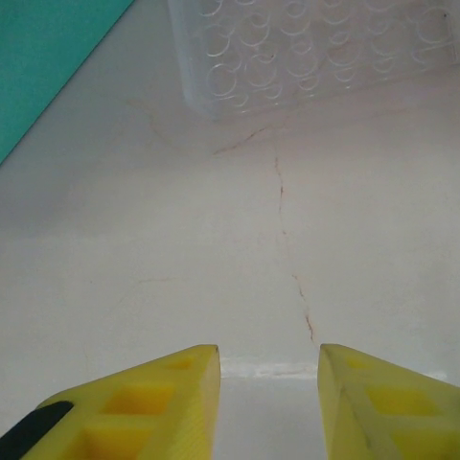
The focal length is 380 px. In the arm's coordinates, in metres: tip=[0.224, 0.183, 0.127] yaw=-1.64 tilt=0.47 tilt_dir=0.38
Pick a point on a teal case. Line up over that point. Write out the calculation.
Teal case: at (27, 67)
Going straight down, the gripper lands at: (313, 282)
Gap right in the picture ≈ -0.149 m
Gap up in the picture ≈ 0.114 m
Picture right, in the arm's axes = (cos(yaw), sin(yaw)) = (cos(-1.64), sin(-1.64)) = (-0.069, -0.998)
Picture up, in the arm's axes = (-sin(yaw), cos(yaw)) = (0.998, -0.069)
Move = gap right × picture right + gap up × picture up = -0.149 × (-0.069, -0.998) + 0.114 × (0.998, -0.069) = (0.124, 0.141) m
Goal = tip + move = (0.224, 0.183) + (0.124, 0.141) = (0.348, 0.324) m
Length of the move = √(0.124² + 0.141²) = 0.188 m
Lined up to begin with (within 0.02 m)? 0.188 ≥ 0.02, so no
